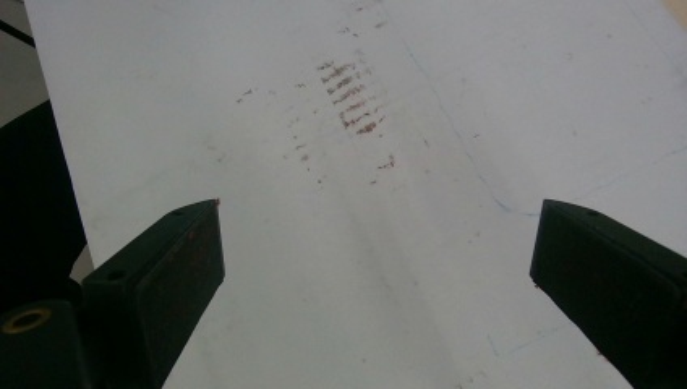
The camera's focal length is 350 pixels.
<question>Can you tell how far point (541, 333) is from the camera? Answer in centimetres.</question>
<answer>Roughly 24.1 cm from the viewpoint.</answer>
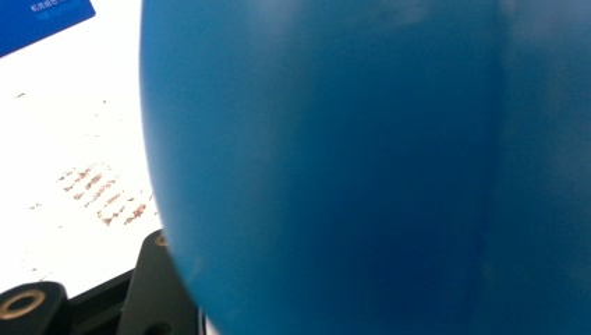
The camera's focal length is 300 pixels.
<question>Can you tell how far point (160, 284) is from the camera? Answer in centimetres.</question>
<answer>Roughly 6.9 cm from the viewpoint.</answer>
